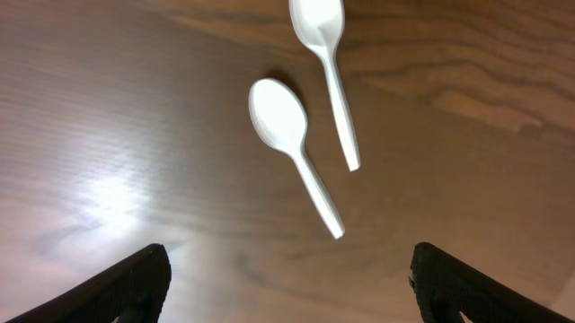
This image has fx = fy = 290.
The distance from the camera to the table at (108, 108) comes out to 22.1 cm.
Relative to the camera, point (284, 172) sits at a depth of 25.7 cm.
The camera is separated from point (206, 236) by 26.8 cm.
